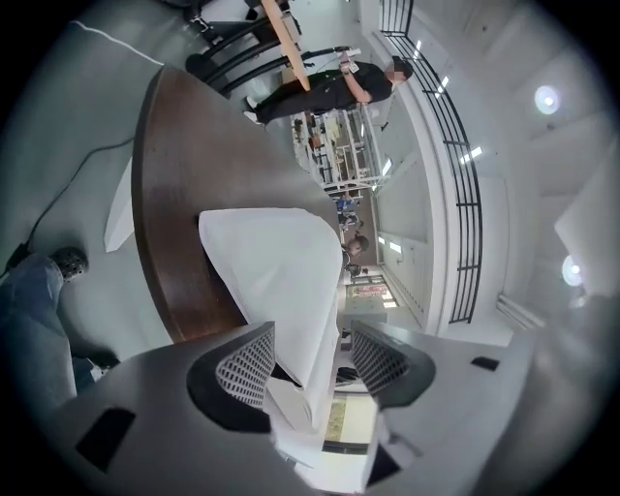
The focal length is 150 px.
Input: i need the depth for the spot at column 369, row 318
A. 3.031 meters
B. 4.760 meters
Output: A
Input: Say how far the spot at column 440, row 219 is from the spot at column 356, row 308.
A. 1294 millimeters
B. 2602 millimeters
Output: B
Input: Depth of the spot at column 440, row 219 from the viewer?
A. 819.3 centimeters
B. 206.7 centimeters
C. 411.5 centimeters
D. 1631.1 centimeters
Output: B
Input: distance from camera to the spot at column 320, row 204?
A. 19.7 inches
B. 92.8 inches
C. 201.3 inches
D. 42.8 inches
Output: A
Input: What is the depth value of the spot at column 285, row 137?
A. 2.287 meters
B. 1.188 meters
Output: A
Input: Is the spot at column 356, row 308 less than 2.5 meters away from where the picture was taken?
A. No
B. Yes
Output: A
